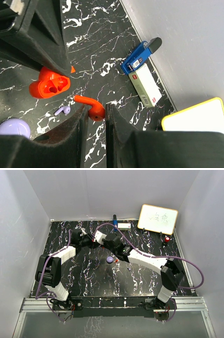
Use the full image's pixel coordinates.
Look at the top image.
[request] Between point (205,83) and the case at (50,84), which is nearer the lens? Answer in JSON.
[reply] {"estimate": "case at (50,84)"}
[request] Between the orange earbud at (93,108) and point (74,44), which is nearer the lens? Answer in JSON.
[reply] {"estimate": "orange earbud at (93,108)"}
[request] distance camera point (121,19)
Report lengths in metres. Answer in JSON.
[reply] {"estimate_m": 0.481}
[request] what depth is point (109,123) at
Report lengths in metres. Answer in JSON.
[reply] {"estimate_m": 0.095}
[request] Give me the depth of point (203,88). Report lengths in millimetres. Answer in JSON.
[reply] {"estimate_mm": 546}
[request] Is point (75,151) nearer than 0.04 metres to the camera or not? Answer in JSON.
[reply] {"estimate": false}
